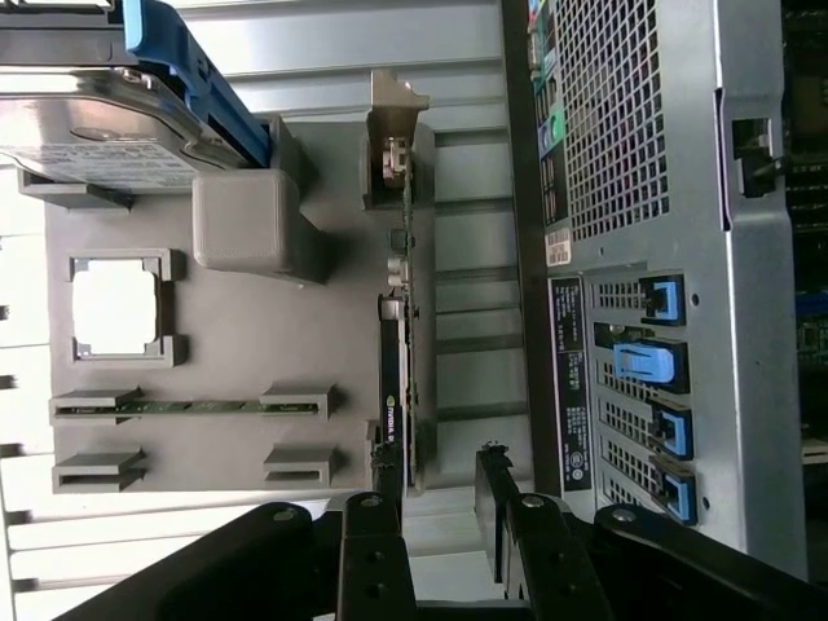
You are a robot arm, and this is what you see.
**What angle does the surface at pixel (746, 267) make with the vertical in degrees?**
Around 85°

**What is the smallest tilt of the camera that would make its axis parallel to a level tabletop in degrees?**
Around 86°

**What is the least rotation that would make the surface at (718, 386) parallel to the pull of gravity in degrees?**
Around 0°

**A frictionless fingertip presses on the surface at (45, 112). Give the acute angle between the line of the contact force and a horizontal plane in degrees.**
Around 1°

